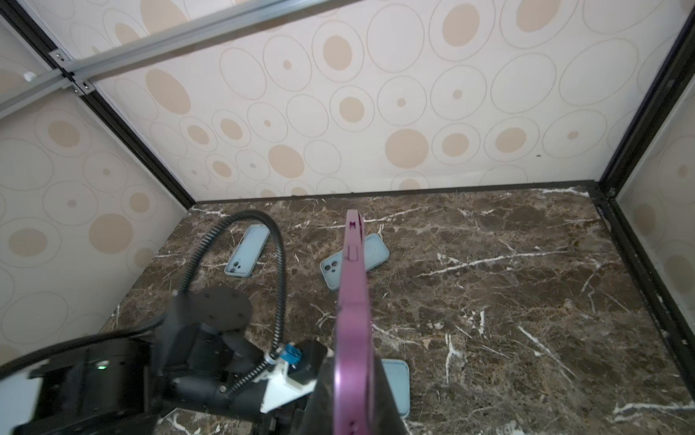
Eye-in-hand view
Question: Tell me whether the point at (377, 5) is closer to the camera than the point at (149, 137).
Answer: Yes.

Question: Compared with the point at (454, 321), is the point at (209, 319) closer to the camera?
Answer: Yes.

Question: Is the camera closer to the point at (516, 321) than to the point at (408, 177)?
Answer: Yes.

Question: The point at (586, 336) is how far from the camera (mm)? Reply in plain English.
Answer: Its depth is about 384 mm.

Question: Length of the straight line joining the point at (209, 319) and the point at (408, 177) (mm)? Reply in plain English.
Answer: Around 564 mm.

